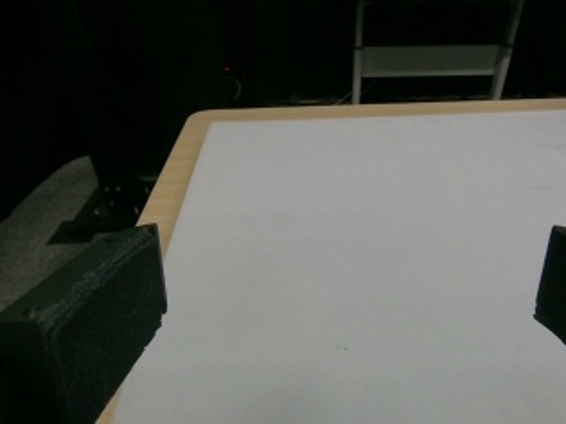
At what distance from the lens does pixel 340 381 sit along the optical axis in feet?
0.54

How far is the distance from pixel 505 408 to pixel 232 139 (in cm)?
30.8

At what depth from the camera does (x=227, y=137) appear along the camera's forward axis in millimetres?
384

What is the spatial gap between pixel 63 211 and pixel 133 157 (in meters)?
0.35

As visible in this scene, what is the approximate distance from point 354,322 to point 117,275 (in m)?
0.14

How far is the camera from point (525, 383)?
15.5 centimetres

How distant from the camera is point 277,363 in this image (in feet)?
0.58

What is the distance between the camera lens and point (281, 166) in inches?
12.93

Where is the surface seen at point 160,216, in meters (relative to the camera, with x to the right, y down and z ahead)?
(-0.091, 0.003, 0.301)

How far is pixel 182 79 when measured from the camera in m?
1.37

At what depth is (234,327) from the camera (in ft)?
0.64

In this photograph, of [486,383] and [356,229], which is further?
[356,229]

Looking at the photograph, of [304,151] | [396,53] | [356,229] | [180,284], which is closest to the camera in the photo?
[180,284]

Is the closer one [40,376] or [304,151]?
[40,376]

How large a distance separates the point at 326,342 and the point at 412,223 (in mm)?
109

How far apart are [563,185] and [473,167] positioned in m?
0.07

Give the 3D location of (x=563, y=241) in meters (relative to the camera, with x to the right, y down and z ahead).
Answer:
(0.065, 0.007, 0.085)

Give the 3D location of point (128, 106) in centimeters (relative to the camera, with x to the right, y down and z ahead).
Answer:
(-50.4, -34.6, 132.6)

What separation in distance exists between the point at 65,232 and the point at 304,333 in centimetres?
142.0

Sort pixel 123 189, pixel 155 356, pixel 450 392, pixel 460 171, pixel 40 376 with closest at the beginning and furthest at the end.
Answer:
1. pixel 40 376
2. pixel 450 392
3. pixel 155 356
4. pixel 460 171
5. pixel 123 189

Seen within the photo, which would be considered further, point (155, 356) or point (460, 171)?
point (460, 171)

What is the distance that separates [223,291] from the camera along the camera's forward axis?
216 mm

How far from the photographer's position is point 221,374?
17.4 centimetres
